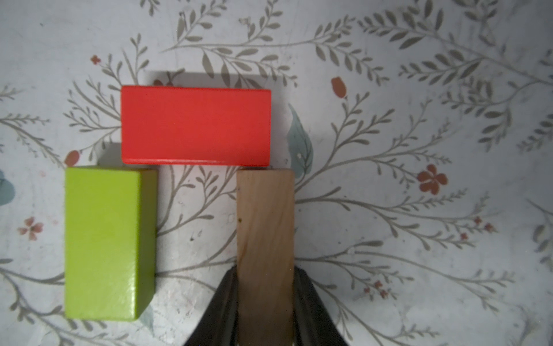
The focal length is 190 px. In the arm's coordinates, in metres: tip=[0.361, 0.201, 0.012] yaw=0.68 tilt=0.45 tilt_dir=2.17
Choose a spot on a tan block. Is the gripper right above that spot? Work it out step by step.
Tan block: at (265, 239)
Going straight down, the gripper lands at: (269, 280)
Gap right in the image ≈ -0.003 m
Gap up in the image ≈ 0.024 m
Image right, in the arm's axes = (cos(yaw), sin(yaw)) = (cos(0.68), sin(0.68)) = (0.778, 0.629)
Image up, in the arm's axes = (-sin(yaw), cos(yaw)) = (-0.629, 0.778)
Move = gap right * image right + gap up * image up = -0.003 * (0.778, 0.629) + 0.024 * (-0.629, 0.778) = (-0.017, 0.017) m
Goal = tip + move = (0.361, 0.201) + (-0.017, 0.017) = (0.344, 0.218) m
Length of the move = sqrt((-0.017)^2 + 0.017^2) = 0.024 m
Lined up (within 0.02 m)? 0.024 >= 0.02, so no
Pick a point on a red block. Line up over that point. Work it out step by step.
Red block: at (196, 125)
Going straight down, the gripper lands at: (269, 280)
Gap right in the image ≈ -0.031 m
Gap up in the image ≈ 0.067 m
Image right, in the arm's axes = (cos(yaw), sin(yaw)) = (cos(0.68), sin(0.68)) = (0.778, 0.629)
Image up, in the arm's axes = (-sin(yaw), cos(yaw)) = (-0.629, 0.778)
Move = gap right * image right + gap up * image up = -0.031 * (0.778, 0.629) + 0.067 * (-0.629, 0.778) = (-0.066, 0.033) m
Goal = tip + move = (0.361, 0.201) + (-0.066, 0.033) = (0.295, 0.234) m
Length of the move = sqrt((-0.066)^2 + 0.033^2) = 0.074 m
Already lined up (within 0.02 m)? 0.074 >= 0.02, so no
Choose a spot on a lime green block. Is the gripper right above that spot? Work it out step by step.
Lime green block: at (109, 242)
Going straight down, the gripper lands at: (269, 280)
Gap right in the image ≈ -0.067 m
Gap up in the image ≈ 0.022 m
Image right, in the arm's axes = (cos(yaw), sin(yaw)) = (cos(0.68), sin(0.68)) = (0.778, 0.629)
Image up, in the arm's axes = (-sin(yaw), cos(yaw)) = (-0.629, 0.778)
Move = gap right * image right + gap up * image up = -0.067 * (0.778, 0.629) + 0.022 * (-0.629, 0.778) = (-0.066, -0.025) m
Goal = tip + move = (0.361, 0.201) + (-0.066, -0.025) = (0.295, 0.176) m
Length of the move = sqrt((-0.066)^2 + (-0.025)^2) = 0.071 m
Lined up (within 0.02 m)? 0.071 >= 0.02, so no
